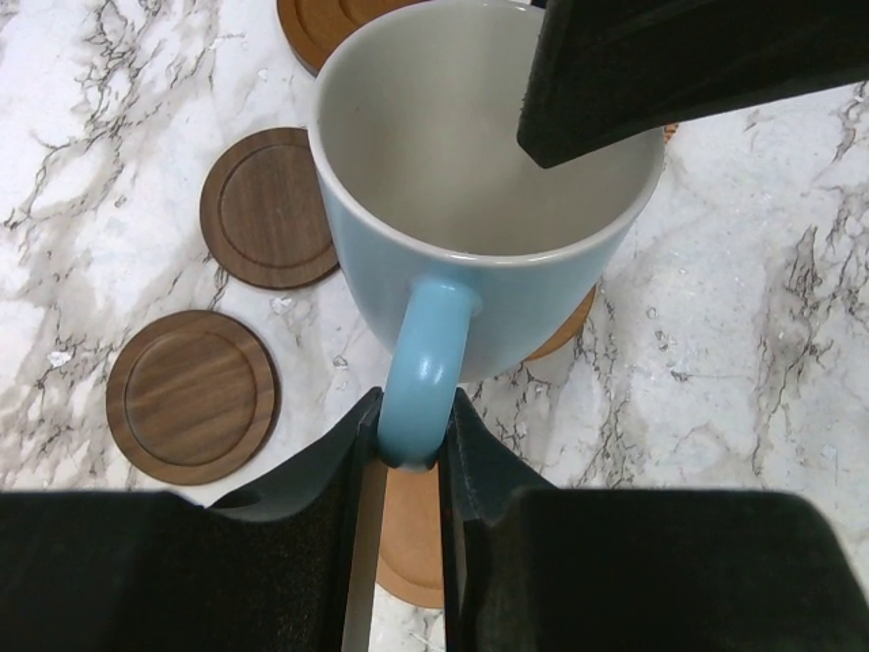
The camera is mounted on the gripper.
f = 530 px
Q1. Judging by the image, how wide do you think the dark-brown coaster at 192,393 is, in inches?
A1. Approx. 3.5 in

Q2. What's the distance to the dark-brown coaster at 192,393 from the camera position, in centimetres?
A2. Approx. 27.3 cm

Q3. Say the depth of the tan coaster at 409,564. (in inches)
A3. Approx. 1.9 in

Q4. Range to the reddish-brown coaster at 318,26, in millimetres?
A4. Approx. 291 mm

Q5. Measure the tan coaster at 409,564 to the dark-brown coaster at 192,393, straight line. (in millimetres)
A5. Approx. 257 mm

